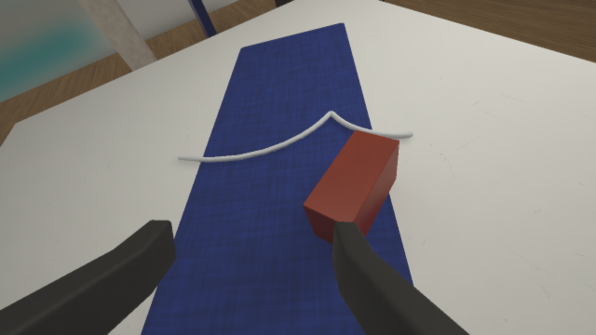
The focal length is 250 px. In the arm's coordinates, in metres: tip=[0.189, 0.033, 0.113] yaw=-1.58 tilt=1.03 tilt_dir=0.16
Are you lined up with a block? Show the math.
Block: at (354, 184)
Spot straight below the gripper: (312, 307)
Error right in the image ≈ 0.046 m
Error up in the image ≈ 0.071 m
Image right, in the arm's axes = (cos(yaw), sin(yaw)) = (cos(-1.58), sin(-1.58)) = (-0.009, -1.000)
Image up, in the arm's axes = (-sin(yaw), cos(yaw)) = (1.000, -0.009)
Move = error right × image right + error up × image up = 0.046 × (-0.009, -1.000) + 0.071 × (1.000, -0.009) = (0.071, -0.047) m
New position = tip + move = (0.189, 0.033) + (0.071, -0.047) = (0.260, -0.014) m
Length of the move = √(0.071² + (-0.047)²) = 0.085 m
Lined up (within 0.02 m)? 0.085 ≥ 0.02, so no
